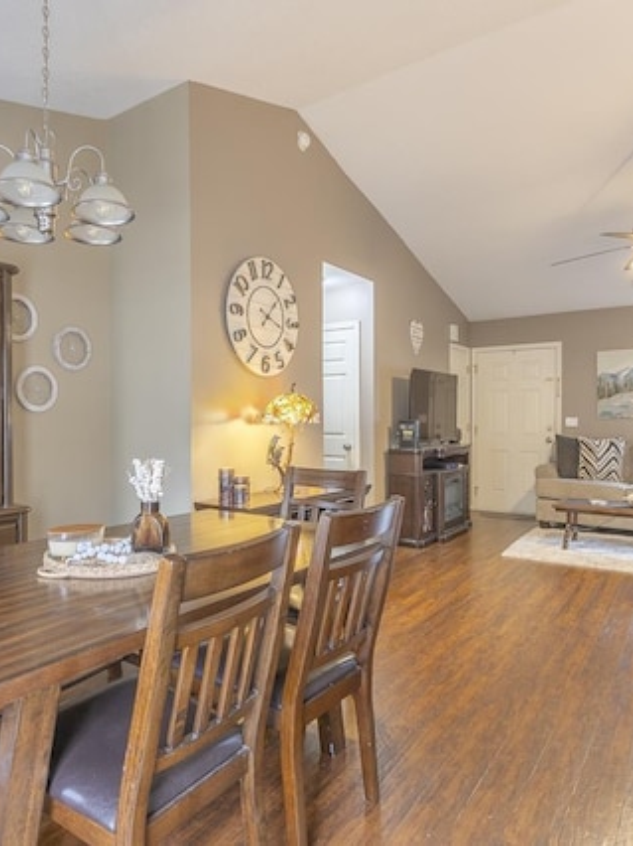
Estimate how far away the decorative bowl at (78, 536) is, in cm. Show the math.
Edges: (46, 542), (104, 535)
Real size ≈ 17.9 cm
Size in the image = √((104 − 46)² + (542 − 535)²) = 58 px
Focal length ≈ 570 px
Distance from the camera = focal length × real size ÷ size in the image = 570 × 17.9 ÷ 58 = 175.9 cm
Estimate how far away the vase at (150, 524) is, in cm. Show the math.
Edges: (150, 501), (150, 552)
Real size ≈ 15.6 cm
Size in the image = 552 − 501 = 51 px
Distance from the camera = focal length × real size ÷ size in the image = 570 × 15.6 ÷ 51 = 174.4 cm
